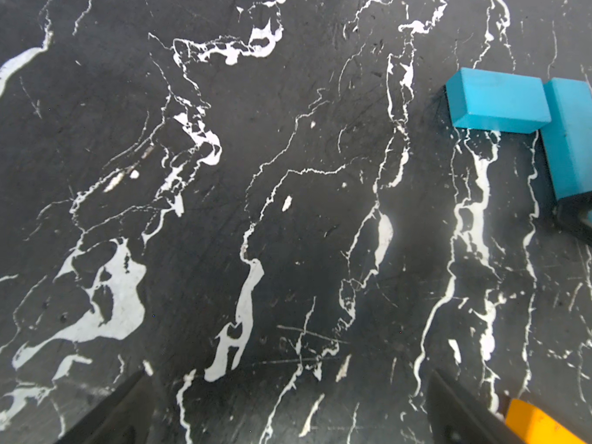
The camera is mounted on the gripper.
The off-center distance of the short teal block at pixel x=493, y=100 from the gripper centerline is 12 cm to the right.
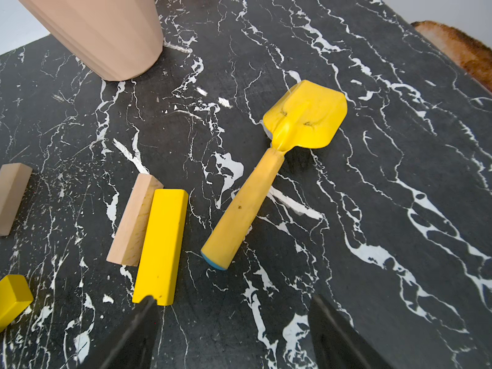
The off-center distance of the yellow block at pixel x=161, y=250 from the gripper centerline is 6 cm to the left.
